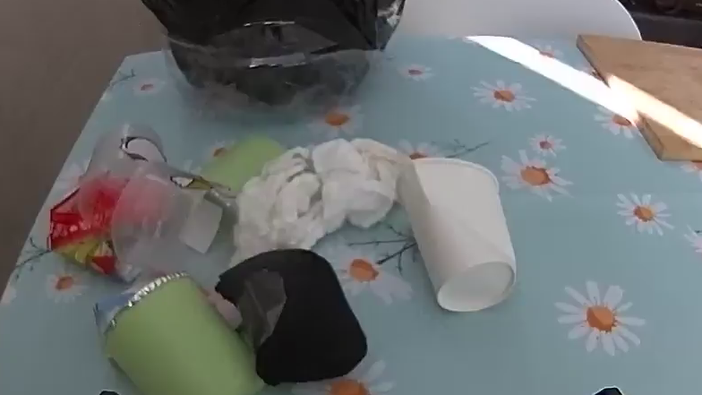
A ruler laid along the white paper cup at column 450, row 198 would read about 10.4 centimeters.
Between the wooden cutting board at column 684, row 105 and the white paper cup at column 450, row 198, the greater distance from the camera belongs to the wooden cutting board.
